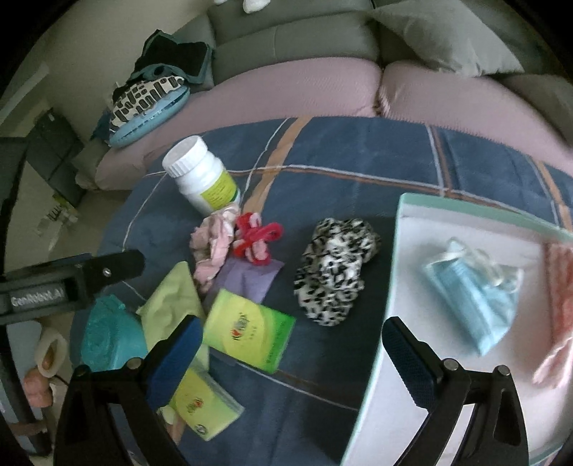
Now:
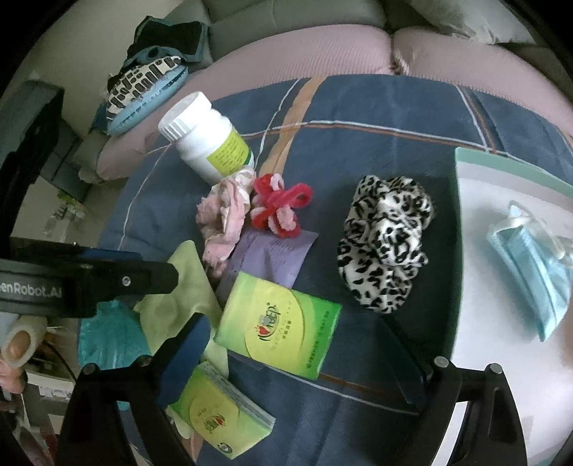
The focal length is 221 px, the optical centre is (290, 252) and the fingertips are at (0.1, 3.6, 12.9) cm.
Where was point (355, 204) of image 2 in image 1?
[311, 242]
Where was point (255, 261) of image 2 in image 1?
[234, 281]
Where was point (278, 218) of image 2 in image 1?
[253, 250]
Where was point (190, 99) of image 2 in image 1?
[190, 143]
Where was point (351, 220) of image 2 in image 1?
[306, 254]
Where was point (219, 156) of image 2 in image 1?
[211, 193]
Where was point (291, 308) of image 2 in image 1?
[257, 317]
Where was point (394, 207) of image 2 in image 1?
[339, 246]
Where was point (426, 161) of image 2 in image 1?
[382, 203]
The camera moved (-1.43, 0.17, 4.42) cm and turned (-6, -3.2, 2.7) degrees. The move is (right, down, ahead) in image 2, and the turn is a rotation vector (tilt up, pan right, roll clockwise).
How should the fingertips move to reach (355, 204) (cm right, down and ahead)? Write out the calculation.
Same point in image 1: (311, 242)
Lens distortion: too large to triangulate
Depth ≈ 13.1 cm
Right of the camera ≈ 4.0 cm
Down from the camera ≈ -3.0 cm
Offset = (right, down, depth) - fingertips = (4.0, -3.0, 13.1) - (0.1, 3.6, 12.9) = (3.9, -6.6, 0.2) cm
Between the fingers? no
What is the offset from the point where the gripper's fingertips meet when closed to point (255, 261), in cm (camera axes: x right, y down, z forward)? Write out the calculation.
Same point in image 1: (234, 281)
Lens distortion: small
Corrected for the turn = (234, 281) rotated by (6, 3.2, -2.7) degrees = (248, 260)
Disparity in x = 248 - 255 = -7 px, too small to triangulate
Depth ≈ 15.4 cm
Right of the camera = (x - centre x) · depth / focal length = (255 - 290) · 15.4 / 221 = -2.4 cm
Down from the camera = (y - centre y) · depth / focal length = (261 - 252) · 15.4 / 221 = 0.6 cm
Offset = (right, down, depth) - fingertips = (-2.4, 0.6, 15.4) - (0.1, 3.6, 12.9) = (-2.5, -3.0, 2.5) cm
Between the fingers? no
